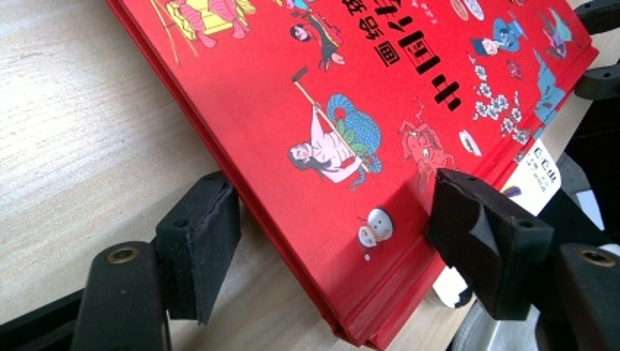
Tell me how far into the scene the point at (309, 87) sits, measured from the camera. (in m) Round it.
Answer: 0.09 m
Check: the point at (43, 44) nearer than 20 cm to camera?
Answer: yes
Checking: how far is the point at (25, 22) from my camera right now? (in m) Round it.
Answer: 0.10 m
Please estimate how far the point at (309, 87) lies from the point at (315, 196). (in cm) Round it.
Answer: 3 cm
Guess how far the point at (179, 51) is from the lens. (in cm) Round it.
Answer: 7 cm
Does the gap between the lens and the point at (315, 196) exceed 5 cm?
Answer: yes
